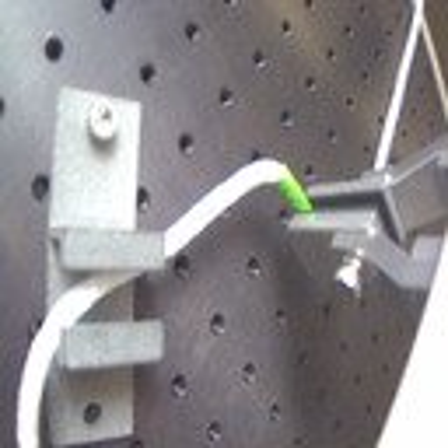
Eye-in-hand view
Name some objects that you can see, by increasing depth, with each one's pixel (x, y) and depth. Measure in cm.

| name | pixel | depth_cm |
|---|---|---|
| gray metal bracket | [78, 250] | 8.8 |
| gray metal bracket | [96, 344] | 9.0 |
| silver screw | [103, 120] | 11.4 |
| gray metal bracket | [96, 155] | 11.5 |

